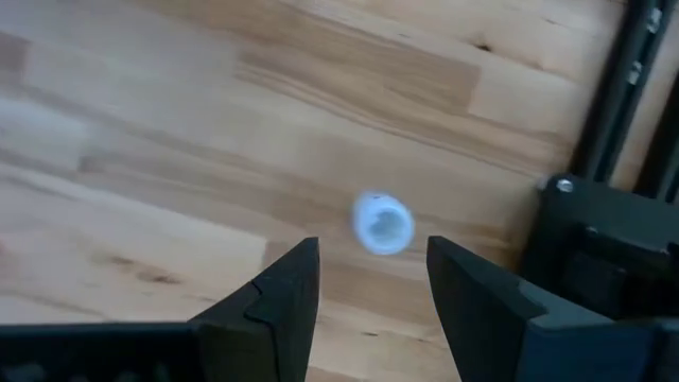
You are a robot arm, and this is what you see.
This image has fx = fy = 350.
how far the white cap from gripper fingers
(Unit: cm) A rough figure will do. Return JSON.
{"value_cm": 9}
